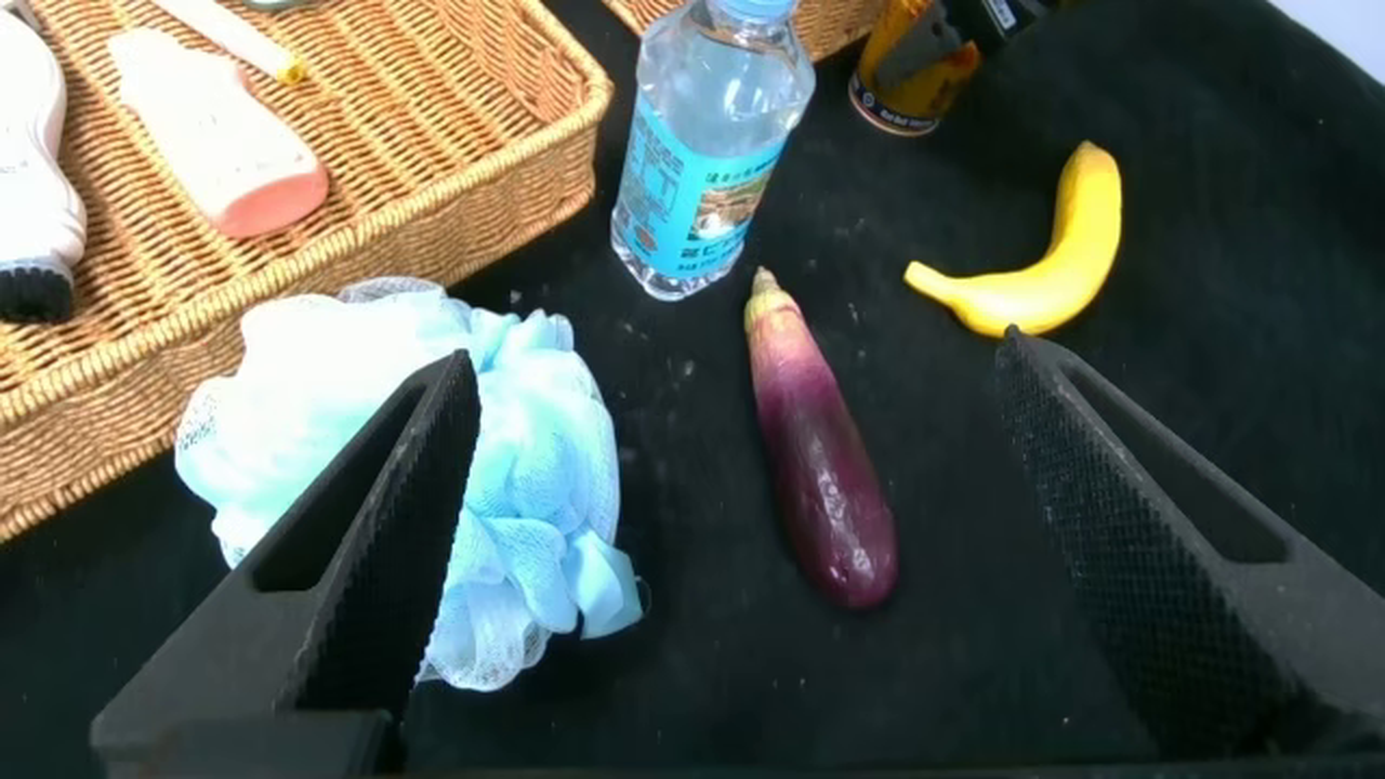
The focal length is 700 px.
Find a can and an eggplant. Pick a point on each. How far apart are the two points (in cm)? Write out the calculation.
Can: at (916, 65), depth ≈ 37.8 cm
Eggplant: at (834, 509), depth ≈ 28.6 cm
Difference across the image ≈ 23.4 cm
Depth difference = 37.8 - 28.6 = 9.2 cm
Straight-line distance = √(difference across the image² + depth difference²) = √(23.4² + 9.2²) = 25.1 cm
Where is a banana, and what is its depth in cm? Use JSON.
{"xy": [1035, 295], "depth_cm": 37.1}
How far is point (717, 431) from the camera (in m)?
0.327
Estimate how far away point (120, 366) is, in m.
0.230
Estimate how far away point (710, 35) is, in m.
0.251
